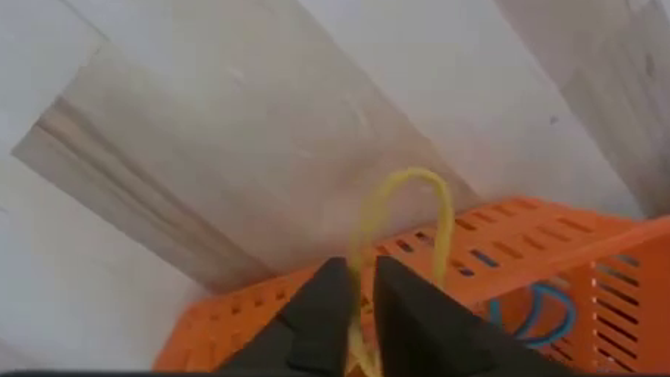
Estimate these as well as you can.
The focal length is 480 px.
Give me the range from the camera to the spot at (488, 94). Roughly 15.9 centimetres from the viewpoint.
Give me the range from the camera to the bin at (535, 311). Roughly 18.6 centimetres from the viewpoint.
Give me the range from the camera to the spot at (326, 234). Roughly 16.3 centimetres from the viewpoint.
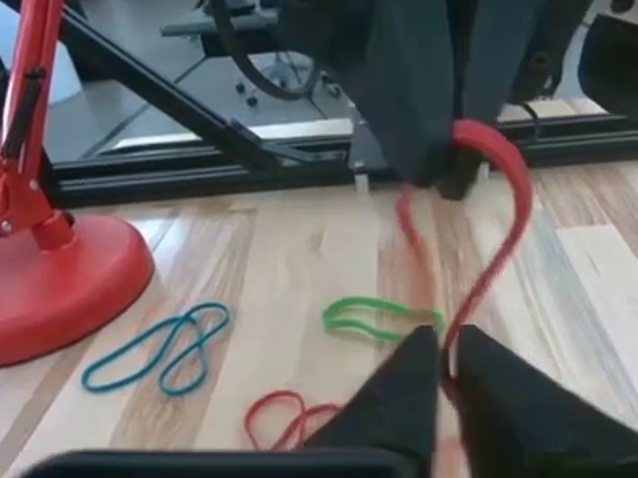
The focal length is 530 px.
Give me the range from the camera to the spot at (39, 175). Roughly 41.9 centimetres from the viewpoint.
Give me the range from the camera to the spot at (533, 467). Roughly 5.8 centimetres from the viewpoint.
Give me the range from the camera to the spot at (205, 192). Roughly 50.7 centimetres from the viewpoint.
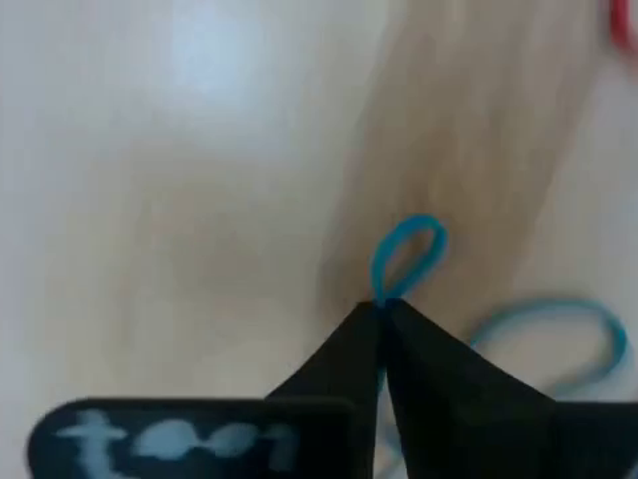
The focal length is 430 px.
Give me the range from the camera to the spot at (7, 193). Roughly 10.7 centimetres from the viewpoint.
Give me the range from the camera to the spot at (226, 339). Roughly 11.4 centimetres from the viewpoint.
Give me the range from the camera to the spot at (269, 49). Roughly 9.4 centimetres from the viewpoint.
